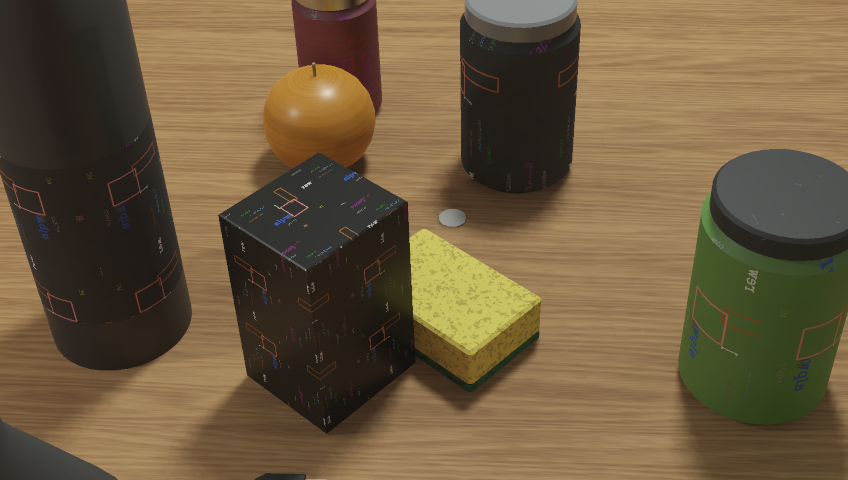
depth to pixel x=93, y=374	73.6 centimeters
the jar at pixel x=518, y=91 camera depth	79.7 centimeters
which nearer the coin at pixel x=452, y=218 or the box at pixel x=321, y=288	the box
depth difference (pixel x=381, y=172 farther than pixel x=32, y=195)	23.1 centimeters
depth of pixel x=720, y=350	66.3 centimeters
